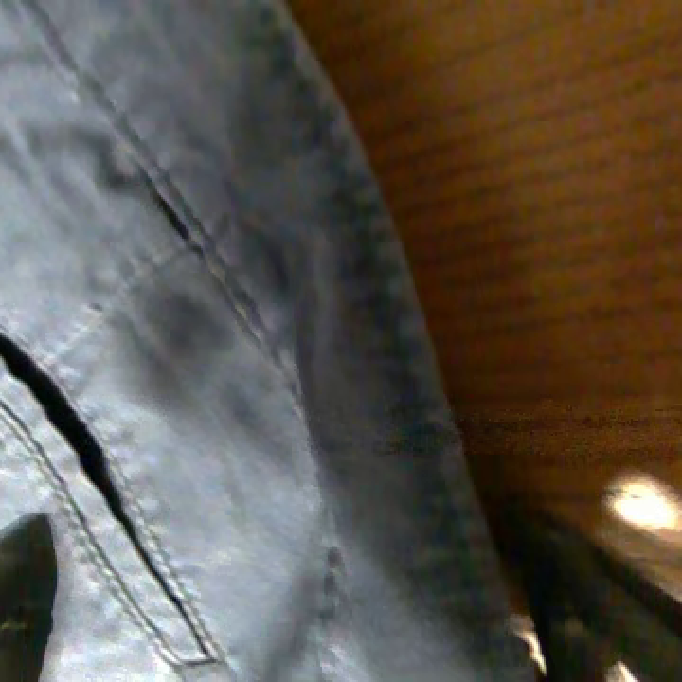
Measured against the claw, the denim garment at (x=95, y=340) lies left.
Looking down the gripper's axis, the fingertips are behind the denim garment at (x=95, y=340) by 36 mm.
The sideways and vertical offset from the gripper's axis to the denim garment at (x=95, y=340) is 37 mm to the left and 21 mm up.
